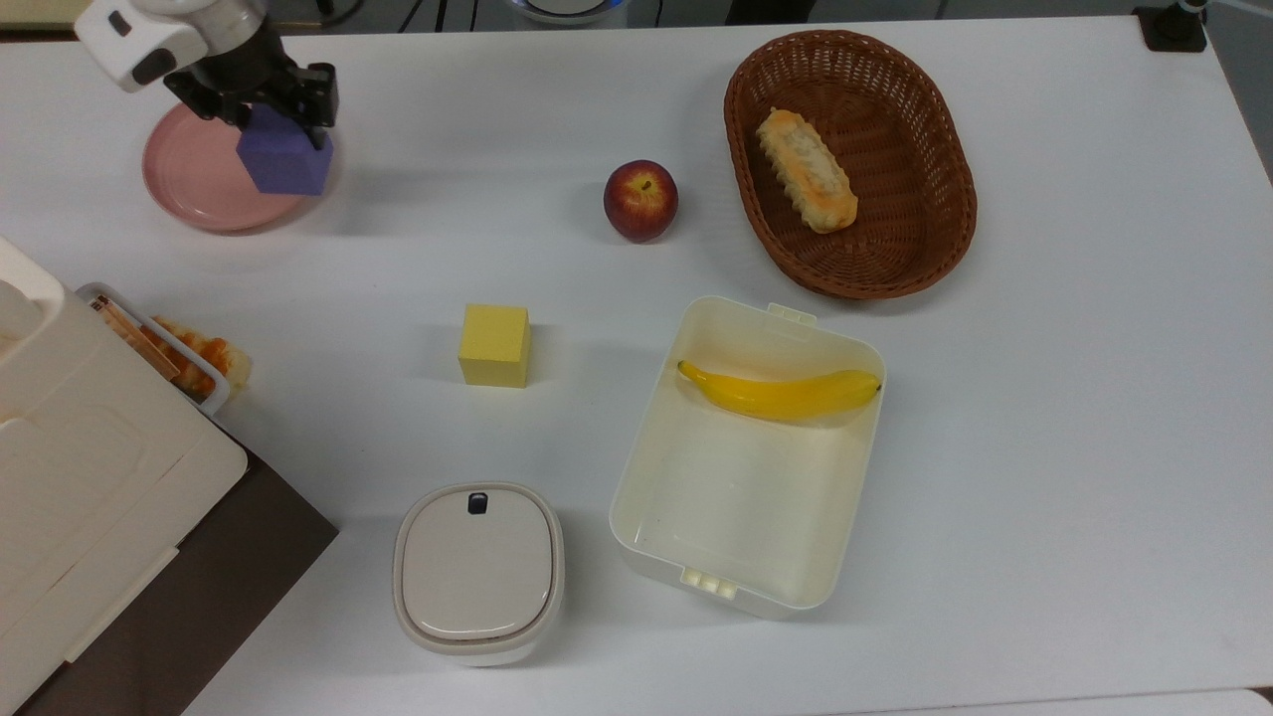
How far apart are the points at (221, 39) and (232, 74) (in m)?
0.045
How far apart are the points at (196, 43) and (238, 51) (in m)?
0.039
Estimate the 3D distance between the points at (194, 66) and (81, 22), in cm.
7.6
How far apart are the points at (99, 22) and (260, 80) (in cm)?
11.3
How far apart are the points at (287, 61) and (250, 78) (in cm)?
4.4
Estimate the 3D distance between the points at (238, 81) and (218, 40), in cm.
5.4
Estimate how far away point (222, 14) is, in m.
0.625
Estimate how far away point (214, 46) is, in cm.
64.5
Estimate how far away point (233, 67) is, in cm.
68.1
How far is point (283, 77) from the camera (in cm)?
72.9
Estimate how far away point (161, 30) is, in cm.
61.6
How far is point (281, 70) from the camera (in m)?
0.723
